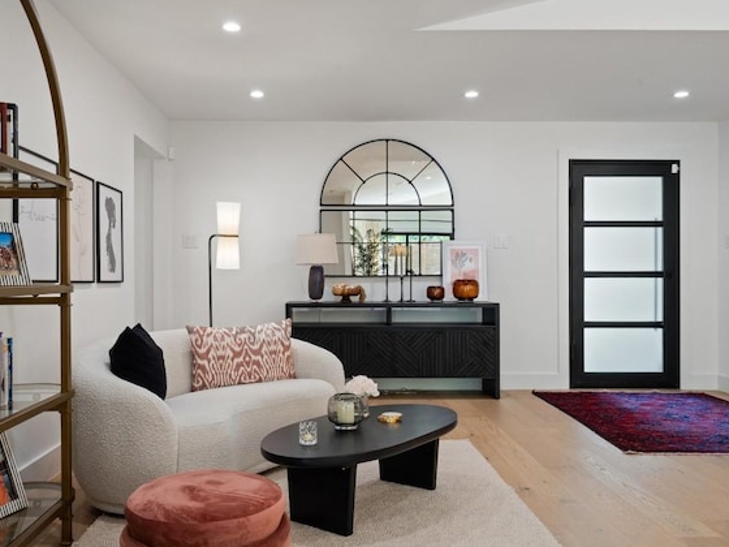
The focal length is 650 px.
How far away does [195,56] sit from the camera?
4.10m

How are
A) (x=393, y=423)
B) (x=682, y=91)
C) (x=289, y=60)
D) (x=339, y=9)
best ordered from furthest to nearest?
(x=682, y=91) → (x=289, y=60) → (x=339, y=9) → (x=393, y=423)

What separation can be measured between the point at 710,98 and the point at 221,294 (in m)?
4.35

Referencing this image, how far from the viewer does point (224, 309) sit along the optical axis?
5756 millimetres

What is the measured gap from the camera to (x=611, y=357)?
5974 millimetres

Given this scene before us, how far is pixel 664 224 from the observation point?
5989 millimetres

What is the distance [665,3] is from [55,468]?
13.8 ft

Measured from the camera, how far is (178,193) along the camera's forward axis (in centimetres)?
579

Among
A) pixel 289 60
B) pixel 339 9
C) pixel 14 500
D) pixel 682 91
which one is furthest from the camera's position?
pixel 682 91

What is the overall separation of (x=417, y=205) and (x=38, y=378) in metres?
3.56

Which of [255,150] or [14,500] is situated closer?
[14,500]

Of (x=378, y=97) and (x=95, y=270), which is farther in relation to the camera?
(x=378, y=97)

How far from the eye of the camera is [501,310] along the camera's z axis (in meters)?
5.90

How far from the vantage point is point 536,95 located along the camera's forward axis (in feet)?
16.5

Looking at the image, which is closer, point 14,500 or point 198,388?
point 14,500

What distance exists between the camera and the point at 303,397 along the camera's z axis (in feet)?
11.5

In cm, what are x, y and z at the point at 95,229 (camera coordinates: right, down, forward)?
(-166, -27, 399)

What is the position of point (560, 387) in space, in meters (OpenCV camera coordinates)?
(1.78, 1.03, 5.88)

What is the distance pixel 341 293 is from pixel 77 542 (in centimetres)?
335

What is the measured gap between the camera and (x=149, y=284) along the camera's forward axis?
567 cm

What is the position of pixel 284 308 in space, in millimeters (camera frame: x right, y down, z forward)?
(-720, 310, 5819)

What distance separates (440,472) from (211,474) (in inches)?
59.8

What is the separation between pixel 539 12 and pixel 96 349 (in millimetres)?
2989
